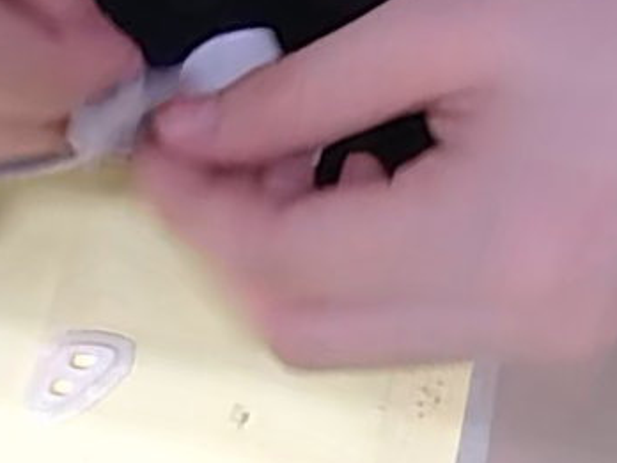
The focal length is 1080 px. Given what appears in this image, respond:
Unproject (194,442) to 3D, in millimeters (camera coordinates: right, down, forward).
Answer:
(-25, 45, 229)

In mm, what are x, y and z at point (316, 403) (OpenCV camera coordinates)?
(2, 37, 233)

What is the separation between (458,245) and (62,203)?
0.114m

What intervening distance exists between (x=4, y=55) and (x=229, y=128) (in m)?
0.047

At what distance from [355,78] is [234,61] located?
0.121 ft

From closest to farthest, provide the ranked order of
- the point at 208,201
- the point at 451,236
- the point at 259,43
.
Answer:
the point at 451,236 → the point at 208,201 → the point at 259,43

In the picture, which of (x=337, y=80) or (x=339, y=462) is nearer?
(x=337, y=80)

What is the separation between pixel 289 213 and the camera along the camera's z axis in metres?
0.182

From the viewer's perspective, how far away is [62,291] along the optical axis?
23.8 cm

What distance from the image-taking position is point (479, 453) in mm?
231

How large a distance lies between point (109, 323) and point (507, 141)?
4.18 inches

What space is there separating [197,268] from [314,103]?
0.207 feet

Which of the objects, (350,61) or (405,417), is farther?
(405,417)

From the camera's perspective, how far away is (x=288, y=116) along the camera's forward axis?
0.193 metres

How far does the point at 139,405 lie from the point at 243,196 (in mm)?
66

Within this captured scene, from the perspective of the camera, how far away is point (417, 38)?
187 mm

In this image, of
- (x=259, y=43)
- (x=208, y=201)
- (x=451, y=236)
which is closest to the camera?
(x=451, y=236)

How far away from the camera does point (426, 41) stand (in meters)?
0.186

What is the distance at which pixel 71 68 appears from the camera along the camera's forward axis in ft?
0.581

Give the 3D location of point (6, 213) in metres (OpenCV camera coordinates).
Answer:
(-0.069, -0.004, 0.244)

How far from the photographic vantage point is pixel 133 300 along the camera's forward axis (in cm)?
23.8

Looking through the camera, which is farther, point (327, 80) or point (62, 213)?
point (62, 213)

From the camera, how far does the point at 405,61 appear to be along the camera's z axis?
0.613 ft
